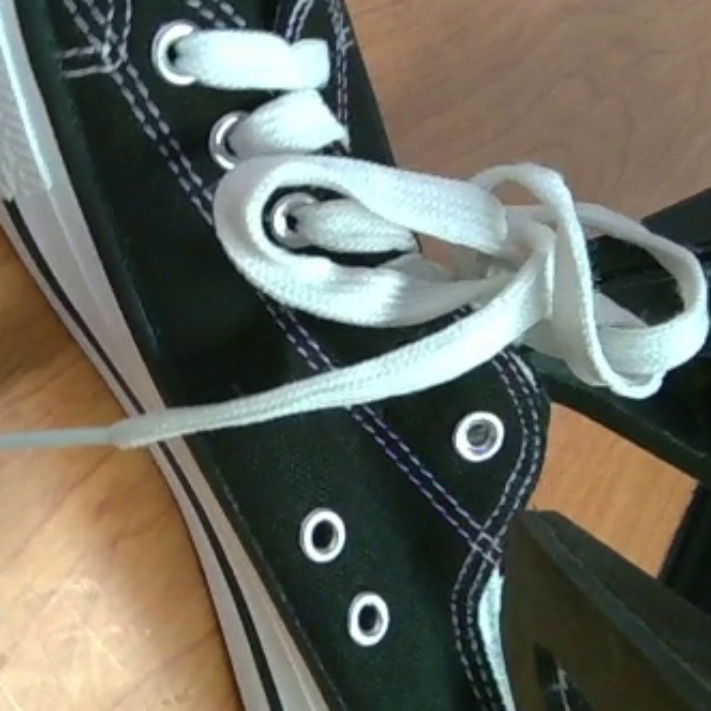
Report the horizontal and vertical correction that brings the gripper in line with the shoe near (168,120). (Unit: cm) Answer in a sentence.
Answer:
To face the shoe near (168,120) head-on, the hand should translate 1.3 cm to the left and 3.6 cm up.
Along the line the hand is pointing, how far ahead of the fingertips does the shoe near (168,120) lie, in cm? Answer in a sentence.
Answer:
The forward distance from the fingertips along the approach axis to the shoe near (168,120) is 5.7 cm.
